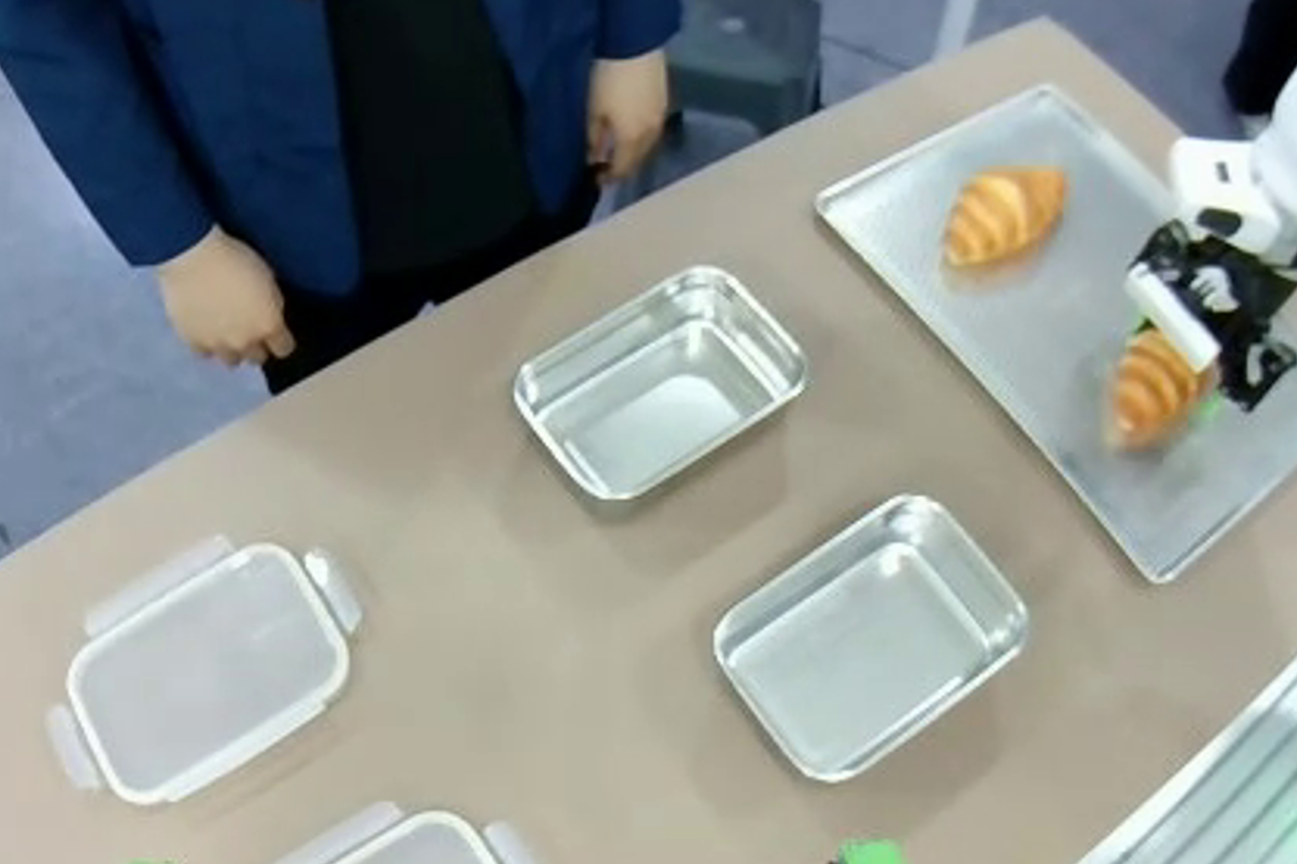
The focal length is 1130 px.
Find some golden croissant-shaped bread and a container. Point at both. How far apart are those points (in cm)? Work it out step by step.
Golden croissant-shaped bread: pixel (1008, 207), depth ~ 80.4 cm
Container: pixel (684, 366), depth ~ 82.3 cm
Offset in the image plane ~ 29.7 cm
Depth offset = 82.3 - 80.4 = 1.9 cm
Distance = sqrt(offset in the image plane**2 + depth offset**2) = sqrt(29.7**2 + 1.9**2) = 29.8 cm
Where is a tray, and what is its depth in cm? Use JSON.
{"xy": [893, 622], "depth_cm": 73.0}
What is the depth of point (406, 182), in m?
0.815
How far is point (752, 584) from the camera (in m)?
0.749
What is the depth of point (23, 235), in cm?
211.7
